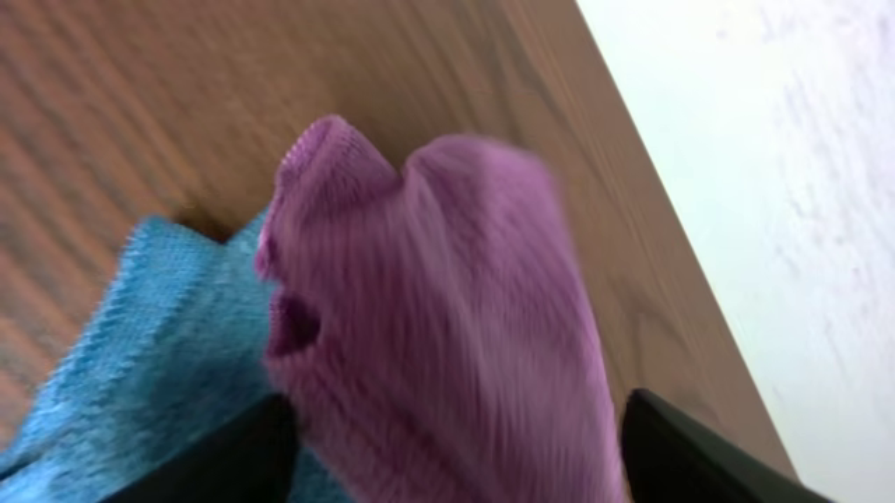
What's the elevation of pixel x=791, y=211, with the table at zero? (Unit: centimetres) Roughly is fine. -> It's 7 centimeters up.
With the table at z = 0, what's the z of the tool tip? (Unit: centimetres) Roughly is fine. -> The tips are 10 centimeters up.
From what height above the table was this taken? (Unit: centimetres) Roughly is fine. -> The camera is at 18 centimeters.
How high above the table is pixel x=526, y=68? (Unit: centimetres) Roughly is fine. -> It's 0 centimeters up.
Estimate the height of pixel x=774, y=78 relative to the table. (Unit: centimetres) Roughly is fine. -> It's 8 centimeters up.
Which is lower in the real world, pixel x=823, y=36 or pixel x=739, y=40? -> It's pixel x=739, y=40.
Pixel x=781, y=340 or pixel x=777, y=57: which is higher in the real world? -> Pixel x=777, y=57 is higher.
